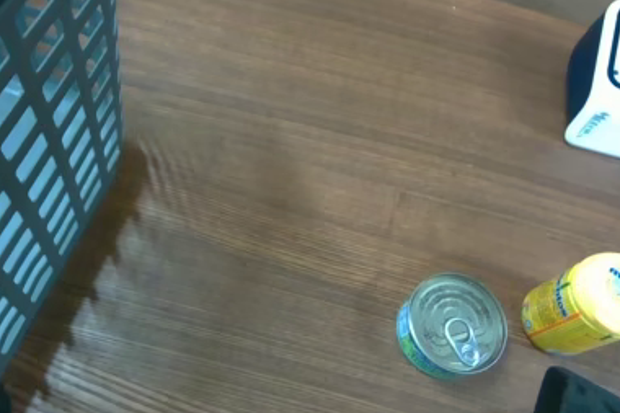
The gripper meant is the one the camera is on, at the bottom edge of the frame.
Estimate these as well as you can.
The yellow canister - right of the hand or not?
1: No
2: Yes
2: Yes

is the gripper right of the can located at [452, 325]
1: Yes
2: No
2: No

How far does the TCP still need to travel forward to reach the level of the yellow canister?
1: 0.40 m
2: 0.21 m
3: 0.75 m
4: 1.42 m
2: 0.21 m

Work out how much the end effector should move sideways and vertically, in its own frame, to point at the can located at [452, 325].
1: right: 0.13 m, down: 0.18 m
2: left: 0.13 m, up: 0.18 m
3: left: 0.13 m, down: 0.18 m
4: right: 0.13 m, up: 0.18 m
1: right: 0.13 m, down: 0.18 m

